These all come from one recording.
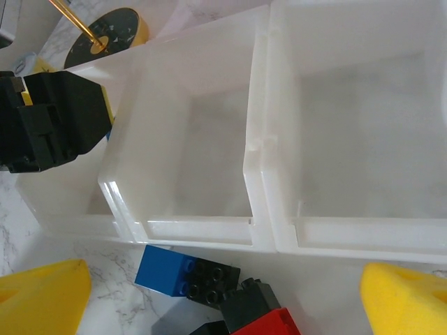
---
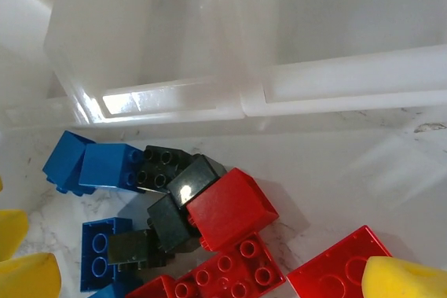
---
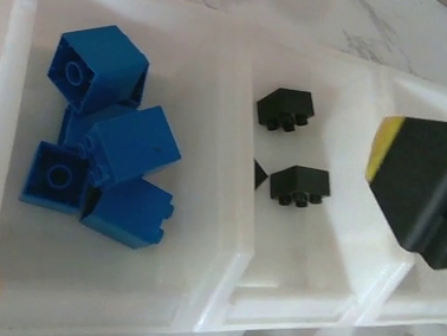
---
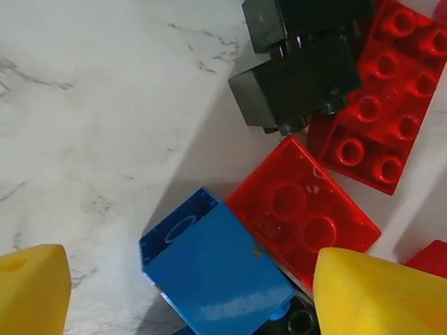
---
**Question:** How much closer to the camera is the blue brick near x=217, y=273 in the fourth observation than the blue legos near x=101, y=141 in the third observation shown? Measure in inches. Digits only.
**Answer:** 4

